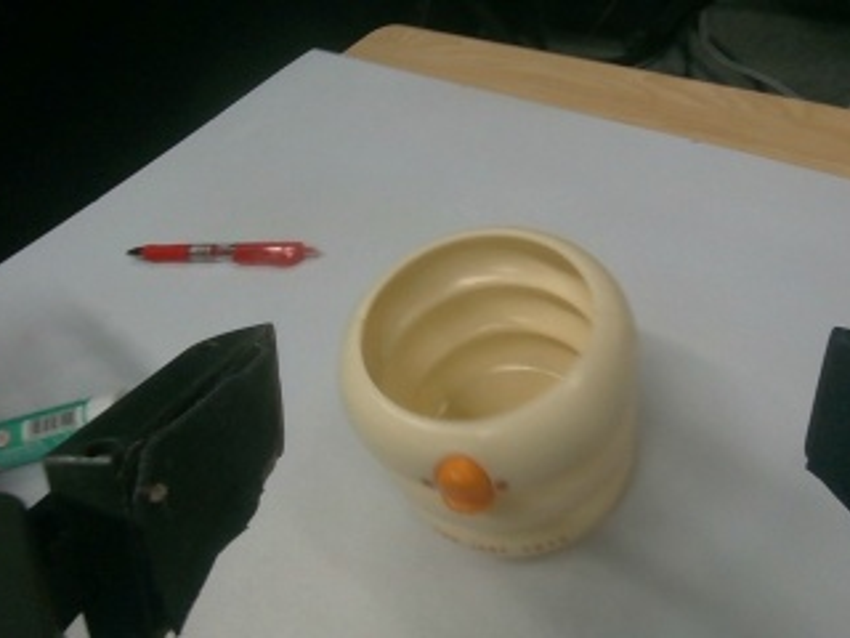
(1) Would a robot that believes the cup located at (487, 354) is further left than the red pen located at (253, 253) in this view be mistaken?
Solution: Yes.
(2) From the camera's view, to catch the cup located at (487, 354) before it topples sideways into the red pen located at (253, 253), put the support on its right or left side?
Solution: Left.
